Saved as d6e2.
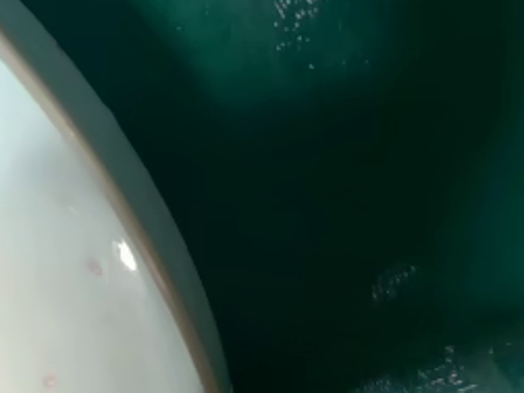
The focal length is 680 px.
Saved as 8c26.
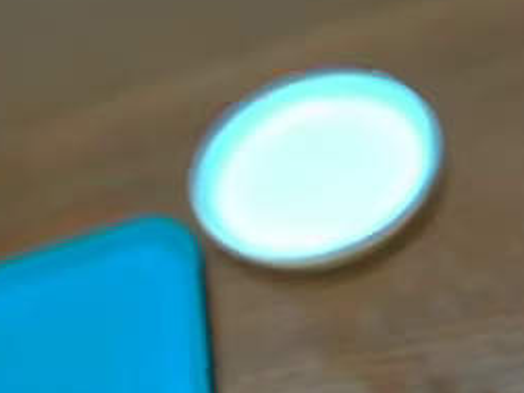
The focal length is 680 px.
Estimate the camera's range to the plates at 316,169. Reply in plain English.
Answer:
It's roughly 53.4 centimeters from the lens.
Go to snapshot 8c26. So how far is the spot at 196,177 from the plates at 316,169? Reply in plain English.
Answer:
Approximately 9.6 centimeters.
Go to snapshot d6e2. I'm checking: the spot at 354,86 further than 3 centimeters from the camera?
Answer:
yes
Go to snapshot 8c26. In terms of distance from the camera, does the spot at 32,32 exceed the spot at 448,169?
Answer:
yes
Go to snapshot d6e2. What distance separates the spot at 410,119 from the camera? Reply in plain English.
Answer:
Looks like 7.6 centimeters.
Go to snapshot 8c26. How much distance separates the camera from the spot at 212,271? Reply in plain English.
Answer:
It's about 50.2 centimeters away.
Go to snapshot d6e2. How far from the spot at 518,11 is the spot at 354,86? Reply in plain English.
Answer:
Somewhere around 1.8 centimeters.
